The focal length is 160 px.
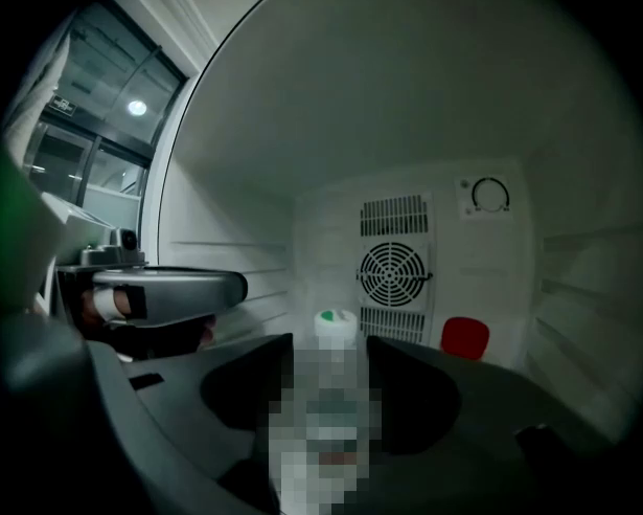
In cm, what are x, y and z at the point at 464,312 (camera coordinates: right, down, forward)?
(16.0, 6.2, 13.2)

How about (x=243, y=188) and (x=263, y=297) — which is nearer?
(x=243, y=188)

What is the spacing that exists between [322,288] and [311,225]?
10.9cm

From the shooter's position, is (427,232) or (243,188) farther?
(243,188)

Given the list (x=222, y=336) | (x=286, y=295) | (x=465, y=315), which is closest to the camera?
(x=465, y=315)

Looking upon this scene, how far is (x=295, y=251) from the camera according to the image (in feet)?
0.95

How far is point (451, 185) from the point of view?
14.1 centimetres

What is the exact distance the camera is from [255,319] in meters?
0.23

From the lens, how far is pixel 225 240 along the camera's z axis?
0.19 meters

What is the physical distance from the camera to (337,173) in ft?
0.68

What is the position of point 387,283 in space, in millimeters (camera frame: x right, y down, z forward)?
(82, 32, 185)

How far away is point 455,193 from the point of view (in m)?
0.14

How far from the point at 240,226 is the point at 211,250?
5.4 centimetres

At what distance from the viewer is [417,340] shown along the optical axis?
16.3 cm

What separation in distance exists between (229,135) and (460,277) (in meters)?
0.28

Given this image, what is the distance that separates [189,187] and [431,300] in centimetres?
32.1

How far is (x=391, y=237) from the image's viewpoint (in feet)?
0.61

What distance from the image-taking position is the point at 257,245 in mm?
235

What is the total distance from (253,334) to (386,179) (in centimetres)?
30.3

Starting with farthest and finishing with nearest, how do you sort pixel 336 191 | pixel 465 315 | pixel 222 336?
pixel 336 191, pixel 222 336, pixel 465 315

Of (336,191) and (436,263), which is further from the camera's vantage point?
(336,191)

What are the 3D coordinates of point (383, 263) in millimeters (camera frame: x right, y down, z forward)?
(77, 7, 187)
